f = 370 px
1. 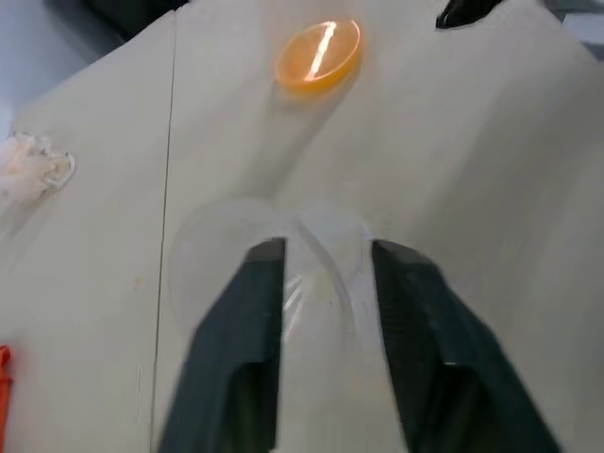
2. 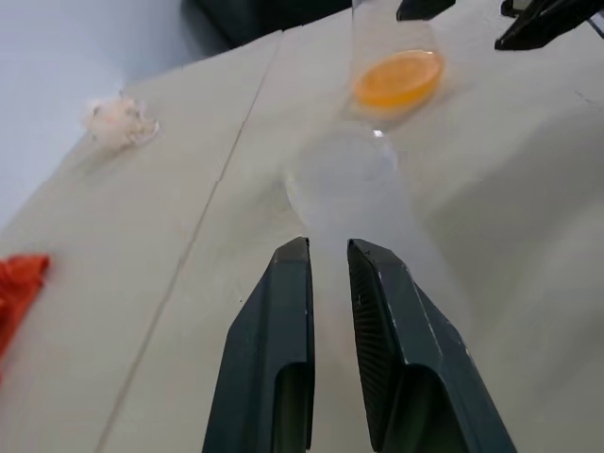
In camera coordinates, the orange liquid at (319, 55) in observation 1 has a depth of 15.0 inches.
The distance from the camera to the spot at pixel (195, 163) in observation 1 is 15.4 inches.
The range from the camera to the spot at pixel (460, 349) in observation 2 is 2.4 inches.
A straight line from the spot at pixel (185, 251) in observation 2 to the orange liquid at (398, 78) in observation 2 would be 11.3 inches long.
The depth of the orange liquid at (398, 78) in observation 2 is 15.5 inches.
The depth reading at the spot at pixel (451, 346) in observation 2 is 2.4 inches.
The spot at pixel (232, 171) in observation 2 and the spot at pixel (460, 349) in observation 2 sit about 16.2 inches from each other.
